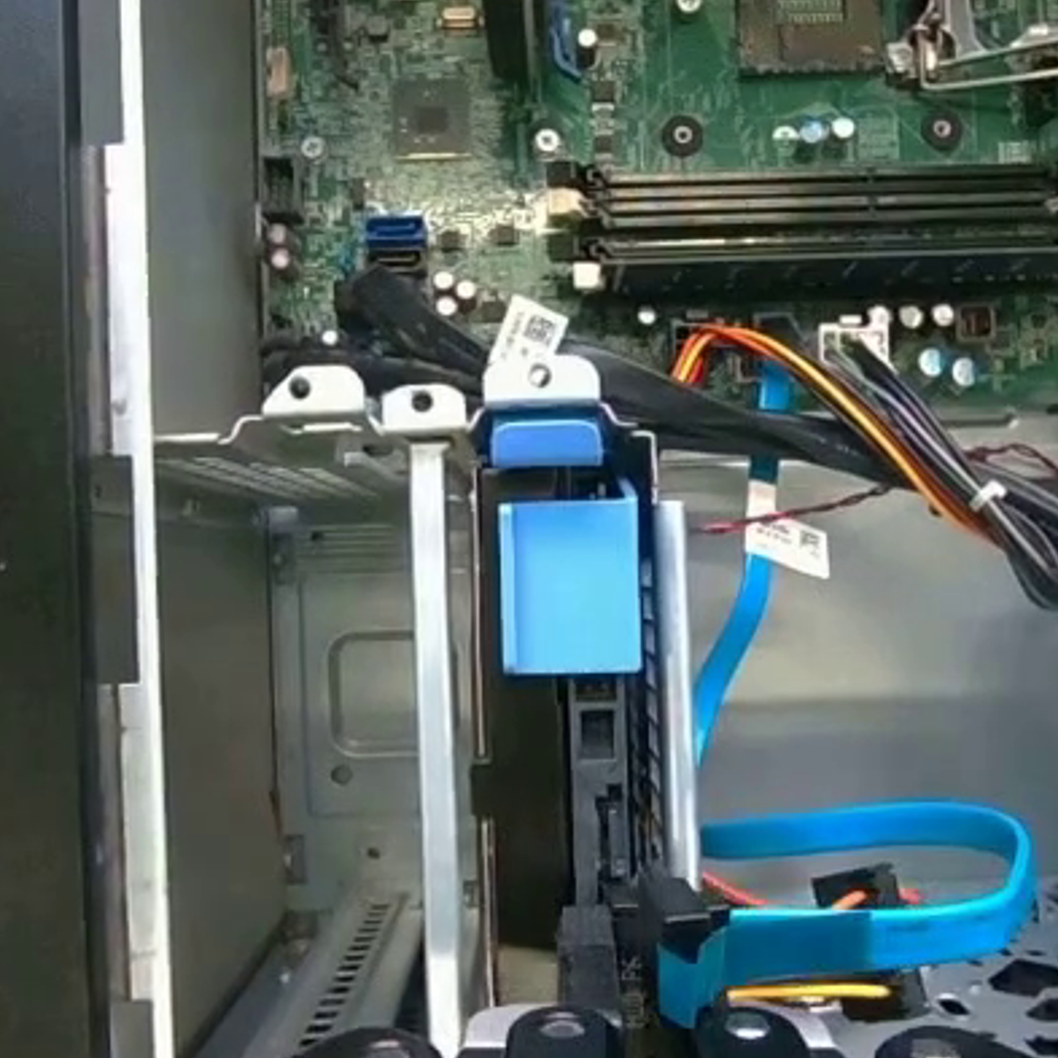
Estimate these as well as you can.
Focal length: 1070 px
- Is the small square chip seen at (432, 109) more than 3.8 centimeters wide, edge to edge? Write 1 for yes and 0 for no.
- 0
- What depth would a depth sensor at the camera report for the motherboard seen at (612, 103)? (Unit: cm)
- About 30.6 centimeters from the camera.
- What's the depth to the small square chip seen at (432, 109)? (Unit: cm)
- Somewhere near 30.5 centimeters.
